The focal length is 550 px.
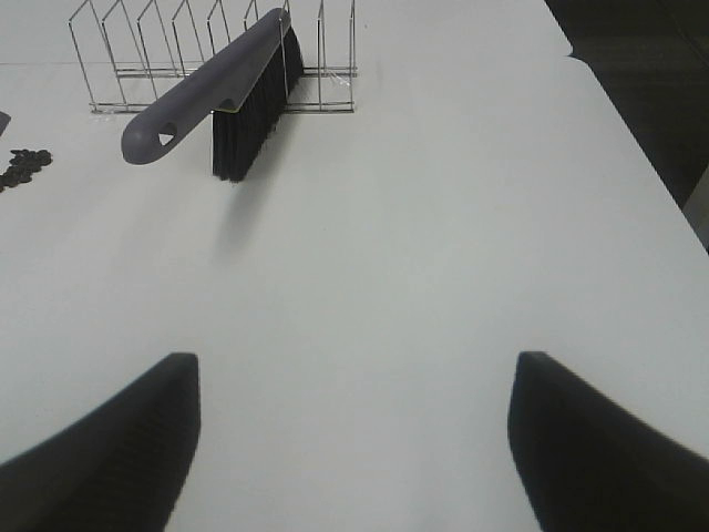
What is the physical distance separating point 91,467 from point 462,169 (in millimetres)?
513

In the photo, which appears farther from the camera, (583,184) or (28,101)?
(28,101)

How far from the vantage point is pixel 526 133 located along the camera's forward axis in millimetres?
595

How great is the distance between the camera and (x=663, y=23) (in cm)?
258.5

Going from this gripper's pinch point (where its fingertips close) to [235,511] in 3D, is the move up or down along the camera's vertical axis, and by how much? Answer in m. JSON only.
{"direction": "down", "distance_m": 0.128}

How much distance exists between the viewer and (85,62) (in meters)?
0.708

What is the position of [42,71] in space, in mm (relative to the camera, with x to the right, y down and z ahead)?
(-385, -217, 691)

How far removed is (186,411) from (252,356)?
30.6cm

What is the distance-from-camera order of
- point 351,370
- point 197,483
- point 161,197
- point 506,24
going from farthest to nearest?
point 506,24 > point 161,197 > point 351,370 > point 197,483

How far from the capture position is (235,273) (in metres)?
0.463

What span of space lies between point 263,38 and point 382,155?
165 mm

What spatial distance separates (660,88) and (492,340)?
87.99 inches

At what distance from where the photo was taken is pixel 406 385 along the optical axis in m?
0.391

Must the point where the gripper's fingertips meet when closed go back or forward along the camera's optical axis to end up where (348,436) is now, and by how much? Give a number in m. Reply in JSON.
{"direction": "forward", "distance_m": 0.246}

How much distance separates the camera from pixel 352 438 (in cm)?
36.5

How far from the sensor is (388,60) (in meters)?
0.709

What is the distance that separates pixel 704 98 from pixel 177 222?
7.626ft

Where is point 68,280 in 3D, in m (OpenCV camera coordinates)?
(-0.235, 0.028, 0.459)

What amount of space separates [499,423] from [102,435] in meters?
0.330

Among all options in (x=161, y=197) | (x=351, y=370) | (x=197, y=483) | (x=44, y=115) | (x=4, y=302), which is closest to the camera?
(x=197, y=483)

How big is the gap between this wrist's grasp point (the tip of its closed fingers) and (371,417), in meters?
0.268

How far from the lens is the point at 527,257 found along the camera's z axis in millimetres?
471

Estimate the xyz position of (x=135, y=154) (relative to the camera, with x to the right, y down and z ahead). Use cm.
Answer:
(-14.4, -6.0, 36.5)

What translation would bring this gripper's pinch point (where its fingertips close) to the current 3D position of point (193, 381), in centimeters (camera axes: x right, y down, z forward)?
(-3.3, -0.4, -0.7)

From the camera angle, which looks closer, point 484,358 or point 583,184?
point 484,358

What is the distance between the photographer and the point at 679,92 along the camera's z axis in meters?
2.205

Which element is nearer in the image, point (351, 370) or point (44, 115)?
point (351, 370)
